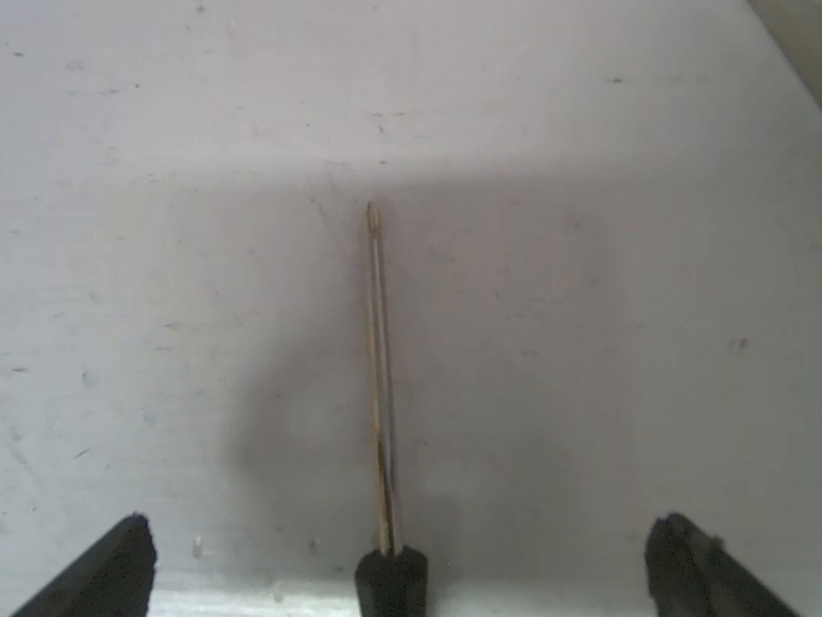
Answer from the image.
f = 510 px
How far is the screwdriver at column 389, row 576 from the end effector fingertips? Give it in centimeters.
Close to 1.7 centimeters.
